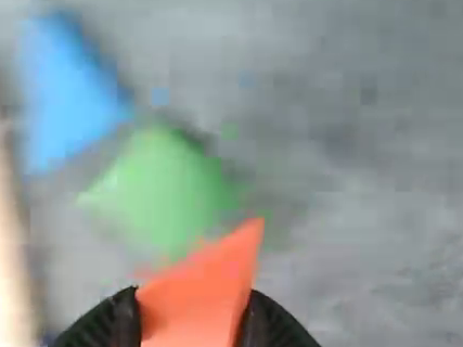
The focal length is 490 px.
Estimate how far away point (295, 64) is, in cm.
14.0
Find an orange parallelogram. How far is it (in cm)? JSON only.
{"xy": [194, 281], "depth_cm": 11.8}
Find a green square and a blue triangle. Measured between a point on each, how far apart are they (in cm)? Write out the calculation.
Green square: at (159, 190), depth: about 15.7 cm
Blue triangle: at (68, 91), depth: about 14.2 cm
Gap across the image: about 3.7 cm
Depth gap = 15.7 - 14.2 = 1.5 cm
Total distance = sqrt(gap across the image^2 + depth gap^2) = sqrt(3.7^2 + 1.5^2) = 4.0 cm
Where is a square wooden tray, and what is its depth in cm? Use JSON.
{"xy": [4, 258], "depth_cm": 16.8}
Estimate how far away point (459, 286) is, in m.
0.169
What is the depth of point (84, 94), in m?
0.141
